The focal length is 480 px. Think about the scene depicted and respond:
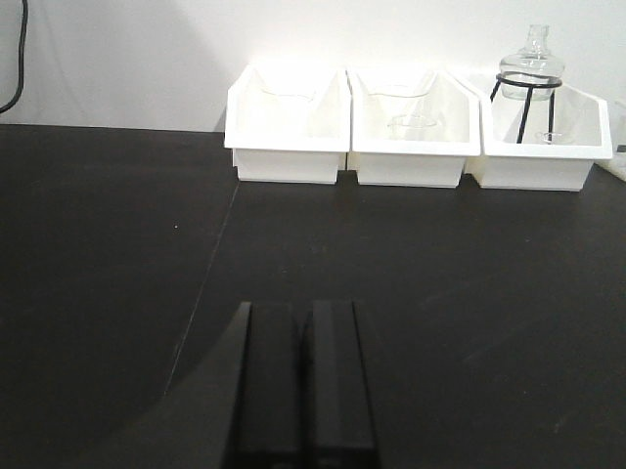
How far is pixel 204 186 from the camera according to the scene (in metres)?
0.613

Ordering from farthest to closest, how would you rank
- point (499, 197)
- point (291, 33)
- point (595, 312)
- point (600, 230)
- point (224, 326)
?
point (291, 33)
point (499, 197)
point (600, 230)
point (595, 312)
point (224, 326)

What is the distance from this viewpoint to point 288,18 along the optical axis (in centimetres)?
73.6

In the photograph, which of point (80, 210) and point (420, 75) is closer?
point (80, 210)

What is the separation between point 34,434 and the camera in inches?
11.24

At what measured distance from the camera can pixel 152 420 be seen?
0.073 meters

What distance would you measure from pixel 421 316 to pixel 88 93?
0.659 meters

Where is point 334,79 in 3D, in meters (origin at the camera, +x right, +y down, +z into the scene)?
(0.049, -0.201, 0.729)

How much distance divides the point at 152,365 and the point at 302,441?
11.46 inches

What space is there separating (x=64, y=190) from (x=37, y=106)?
0.300m

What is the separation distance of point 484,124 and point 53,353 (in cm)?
51.5

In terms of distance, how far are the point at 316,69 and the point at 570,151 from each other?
38.4 cm

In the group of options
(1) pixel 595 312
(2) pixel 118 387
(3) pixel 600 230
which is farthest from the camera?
(3) pixel 600 230

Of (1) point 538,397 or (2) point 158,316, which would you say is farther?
(2) point 158,316

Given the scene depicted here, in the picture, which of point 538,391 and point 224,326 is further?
point 224,326

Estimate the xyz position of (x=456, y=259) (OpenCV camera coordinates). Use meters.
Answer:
(0.151, 0.045, 0.472)

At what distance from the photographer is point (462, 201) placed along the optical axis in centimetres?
59.2

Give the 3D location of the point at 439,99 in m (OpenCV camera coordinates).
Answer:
(0.201, -0.166, 0.707)

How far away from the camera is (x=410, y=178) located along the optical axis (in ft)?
2.039

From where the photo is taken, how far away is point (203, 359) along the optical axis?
13.54 inches

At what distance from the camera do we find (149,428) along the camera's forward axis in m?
0.070

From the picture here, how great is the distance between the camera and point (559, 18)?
73.1cm

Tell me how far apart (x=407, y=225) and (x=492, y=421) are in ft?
0.850
